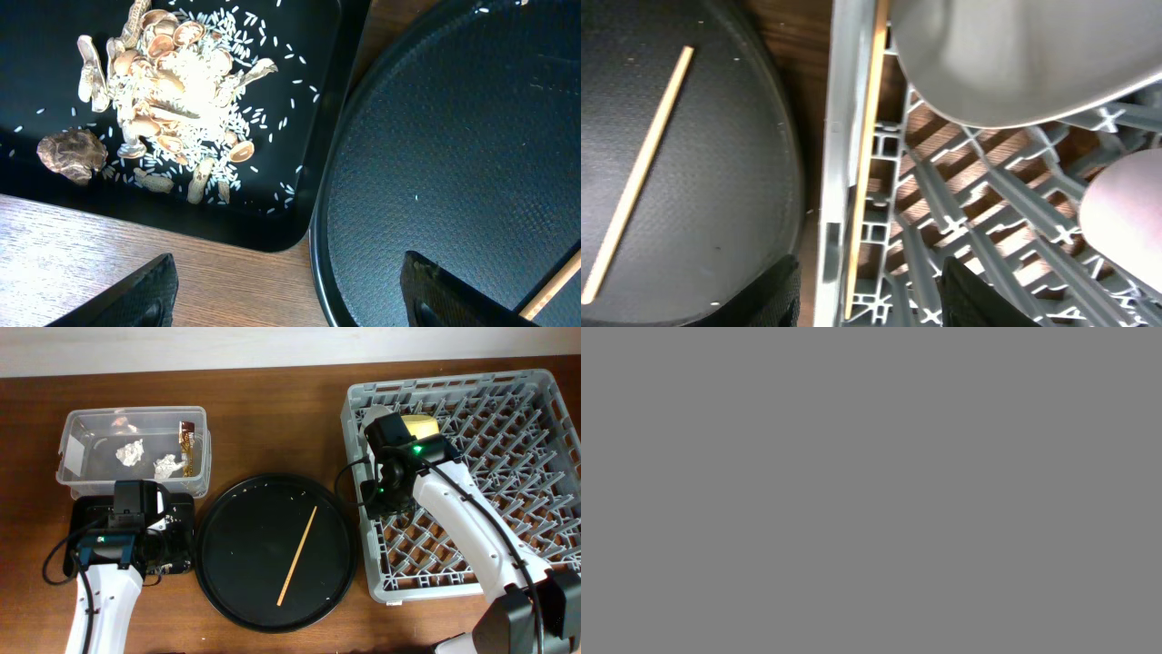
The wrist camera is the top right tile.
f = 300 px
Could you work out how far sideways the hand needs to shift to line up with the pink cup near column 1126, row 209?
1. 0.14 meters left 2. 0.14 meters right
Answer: 2
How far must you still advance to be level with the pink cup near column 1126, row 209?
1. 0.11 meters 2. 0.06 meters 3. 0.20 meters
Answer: 2
